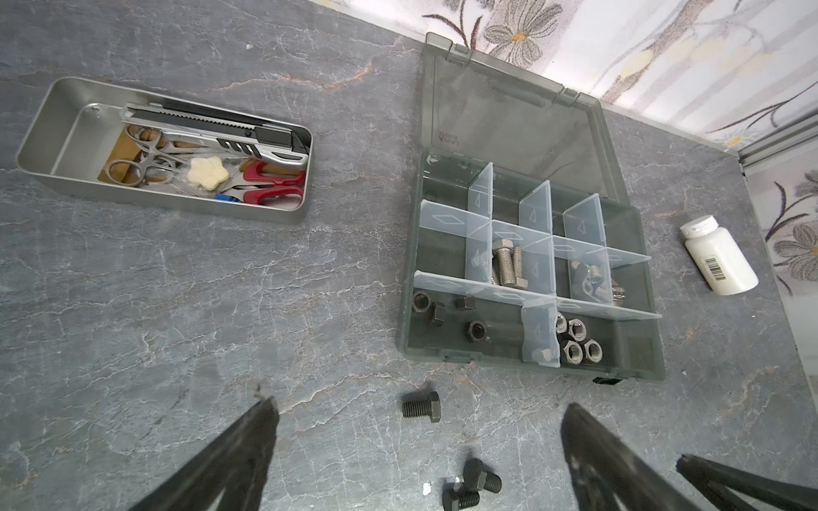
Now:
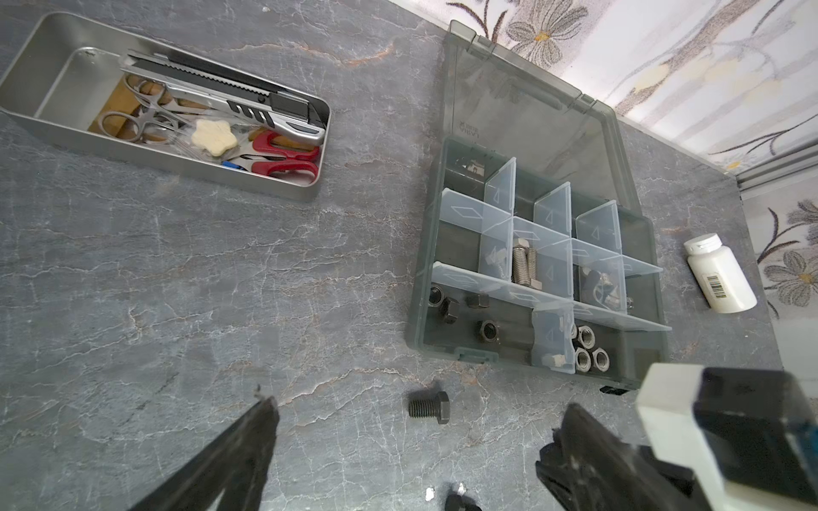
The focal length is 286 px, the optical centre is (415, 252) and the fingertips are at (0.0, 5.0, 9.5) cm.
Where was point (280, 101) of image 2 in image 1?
[265, 133]
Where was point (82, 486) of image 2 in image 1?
[112, 493]
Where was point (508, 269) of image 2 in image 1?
[489, 272]
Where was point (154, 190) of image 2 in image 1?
[158, 227]
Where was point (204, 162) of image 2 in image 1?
[198, 197]
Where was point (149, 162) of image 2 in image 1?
[152, 202]
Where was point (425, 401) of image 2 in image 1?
[417, 401]
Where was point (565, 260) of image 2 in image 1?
[548, 257]
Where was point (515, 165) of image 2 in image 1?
[492, 170]
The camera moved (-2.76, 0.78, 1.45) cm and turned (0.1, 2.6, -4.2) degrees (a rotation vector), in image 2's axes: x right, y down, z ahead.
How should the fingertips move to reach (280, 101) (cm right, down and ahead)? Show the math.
In image 1: (265, 133)
Lens distortion: small
With the camera's turn undone = (265, 133) rotated by (-0.1, -2.6, 4.2) degrees = (258, 119)
Shift in x = 258 - 280 = -22 px
Pixels from centre = 258 - 415 = -157 px
Depth = (focal length × move right - pixels from centre × move ahead) / shift = (286 × (-2.76) - (-157) × 1.45) / (-22) = (-789.36 - (-227.65)) / (-22) = -561.71 / (-22) = 25.5 cm
Right of the camera ≈ -12.1 cm
Down from the camera ≈ -12.7 cm
From the fingertips = (right, down, depth) - fingertips = (-12.1, -12.7, 25.5) - (0.0, 5.0, 9.5) = (-12.1, -17.7, 16.0) cm
Between the fingers? no
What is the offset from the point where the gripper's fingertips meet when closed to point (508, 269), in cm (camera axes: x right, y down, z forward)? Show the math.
In image 1: (489, 272)
Lens distortion: small
With the camera's turn undone = (489, 272) rotated by (-0.1, -2.6, 4.2) degrees = (474, 277)
Shift in x = 474 - 508 = -34 px
Pixels from centre = 474 - 415 = 59 px
Depth = (focal length × move right - pixels from centre × move ahead) / shift = (286 × (-2.76) - 59 × 1.45) / (-34) = (-789.36 - 85.55) / (-34) = -874.91 / (-34) = 25.7 cm
Right of the camera = (x - centre x) × depth / focal length = (508 - 415) × 25.7 / 286 = 8.4 cm
Down from the camera = (y - centre y) × depth / focal length = (269 - 252) × 25.7 / 286 = 1.5 cm
From the fingertips = (right, down, depth) - fingertips = (8.4, 1.5, 25.7) - (0.0, 5.0, 9.5) = (8.4, -3.5, 16.2) cm
Between the fingers? no
